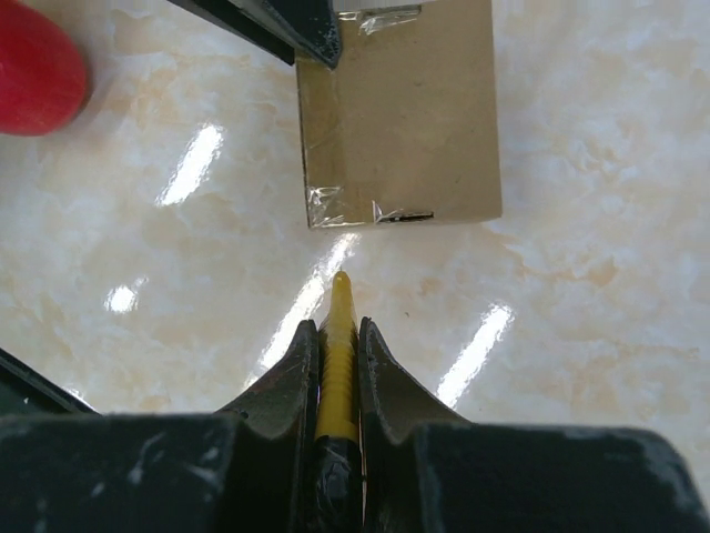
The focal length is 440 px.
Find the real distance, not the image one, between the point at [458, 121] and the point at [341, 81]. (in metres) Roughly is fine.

Straight line: 0.06 m.

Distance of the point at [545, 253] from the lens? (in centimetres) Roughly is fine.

It's 28 cm away.

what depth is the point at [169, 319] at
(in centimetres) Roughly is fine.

I'd estimate 31 cm.

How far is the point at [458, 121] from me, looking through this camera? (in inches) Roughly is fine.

Roughly 9 in.

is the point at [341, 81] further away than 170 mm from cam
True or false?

True.

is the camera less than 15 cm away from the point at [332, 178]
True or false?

False.

